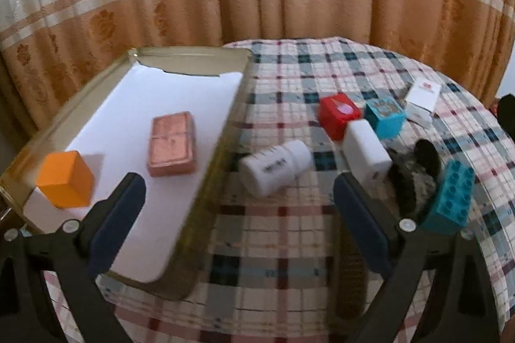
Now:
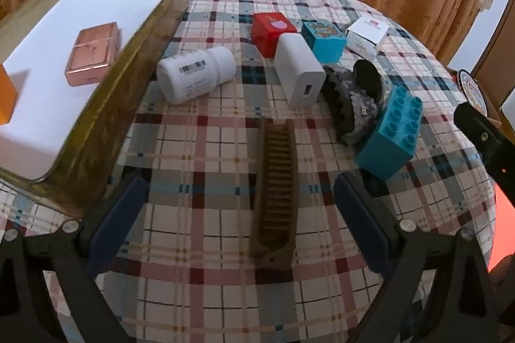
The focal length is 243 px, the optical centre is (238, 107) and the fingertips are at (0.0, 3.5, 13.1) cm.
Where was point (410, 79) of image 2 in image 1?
[462, 138]
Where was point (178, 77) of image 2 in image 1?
[262, 177]
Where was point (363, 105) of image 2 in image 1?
[423, 185]
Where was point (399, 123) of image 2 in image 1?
[454, 198]
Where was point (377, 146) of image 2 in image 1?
[435, 222]
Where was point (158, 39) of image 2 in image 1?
[232, 127]
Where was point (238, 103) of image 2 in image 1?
[313, 191]
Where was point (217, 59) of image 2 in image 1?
[295, 155]
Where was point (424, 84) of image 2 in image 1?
[475, 141]
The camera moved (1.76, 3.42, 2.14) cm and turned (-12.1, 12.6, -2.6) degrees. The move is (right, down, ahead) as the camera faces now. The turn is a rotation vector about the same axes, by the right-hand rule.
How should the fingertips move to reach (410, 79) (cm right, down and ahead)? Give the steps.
In image 1: (462, 138)
Lens distortion: too large to triangulate
Estimated depth ≈ 23.2 cm
Right of the camera ≈ 20.2 cm
Down from the camera ≈ -3.4 cm
From the fingertips = (right, down, depth) - fingertips = (20.2, -3.4, 23.2) - (0.0, 3.5, 13.1) = (20.2, -6.9, 10.1) cm
Between the fingers? no
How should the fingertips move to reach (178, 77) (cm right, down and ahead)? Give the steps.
In image 1: (262, 177)
Lens distortion: small
Corrected for the turn = (262, 177) rotated by (12.1, -12.6, 2.6) degrees = (206, 124)
Shift in y = 124 - 77 = 47 px
Pixels from centre = 124 - 107 = 17 px
Depth = (focal length · move down - pixels from centre · move ahead) / shift = (243 · 3.42 - 17 · 2.14) / 47 = (831.06 - 36.38) / 47 = 794.68 / 47 = 16.9 cm
Right of the camera ≈ -4.3 cm
Down from the camera ≈ -2.2 cm
From the fingertips = (right, down, depth) - fingertips = (-4.3, -2.2, 16.9) - (0.0, 3.5, 13.1) = (-4.3, -5.7, 3.8) cm
Between the fingers? no
